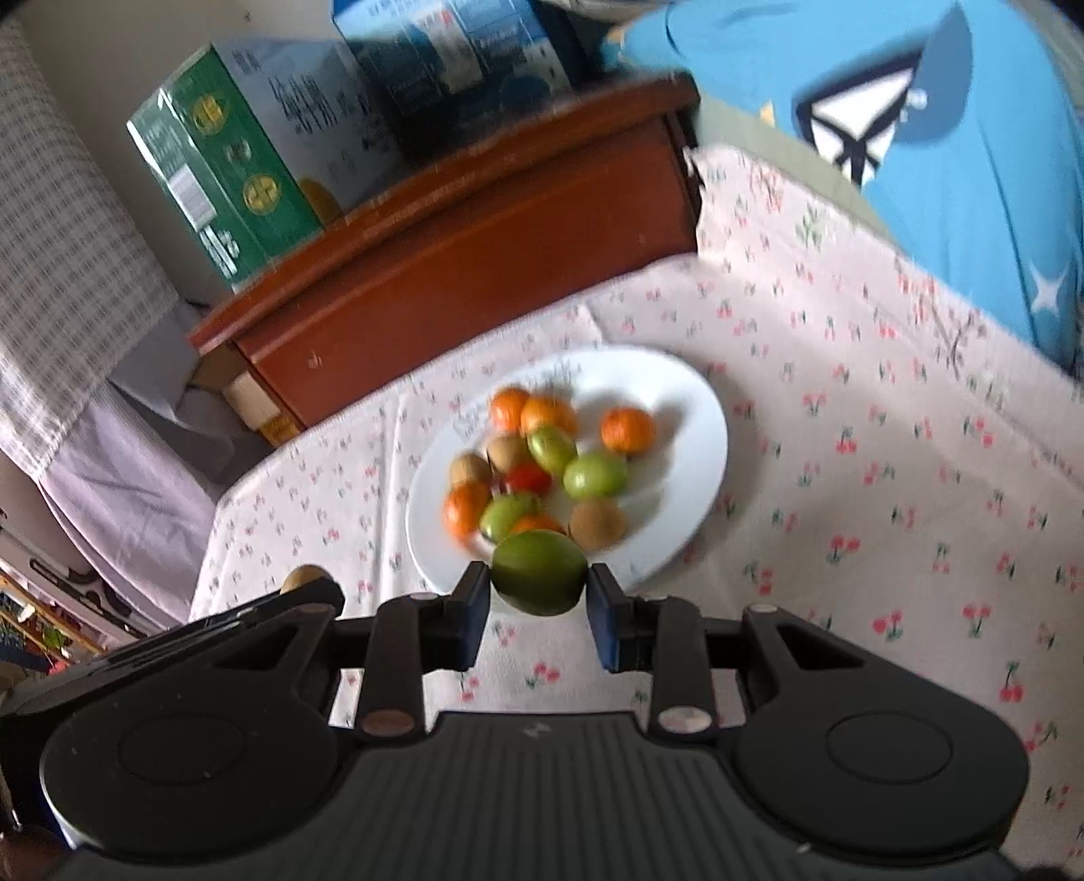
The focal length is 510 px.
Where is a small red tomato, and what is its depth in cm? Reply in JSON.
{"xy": [525, 478], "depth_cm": 29.0}
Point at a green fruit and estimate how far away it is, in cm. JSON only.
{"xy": [540, 570], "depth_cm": 13.4}
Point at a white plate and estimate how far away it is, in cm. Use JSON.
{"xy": [675, 481], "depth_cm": 25.9}
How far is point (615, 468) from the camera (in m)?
0.260
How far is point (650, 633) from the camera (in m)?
0.092
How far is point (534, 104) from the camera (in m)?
0.420
